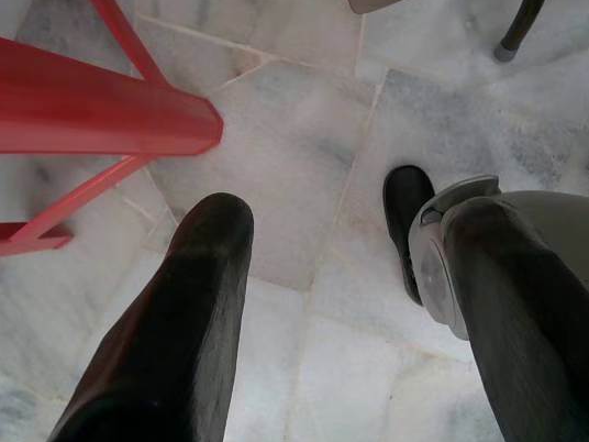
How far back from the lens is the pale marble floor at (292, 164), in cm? about 64 centimeters
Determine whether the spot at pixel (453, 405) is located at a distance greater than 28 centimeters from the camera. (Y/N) Y
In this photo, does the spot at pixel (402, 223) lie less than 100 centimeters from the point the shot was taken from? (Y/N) Y
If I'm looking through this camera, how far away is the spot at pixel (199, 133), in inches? about 23 inches
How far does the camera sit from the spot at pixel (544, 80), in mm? about 570 millimeters
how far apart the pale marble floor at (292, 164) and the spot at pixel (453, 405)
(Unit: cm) about 42 centimeters
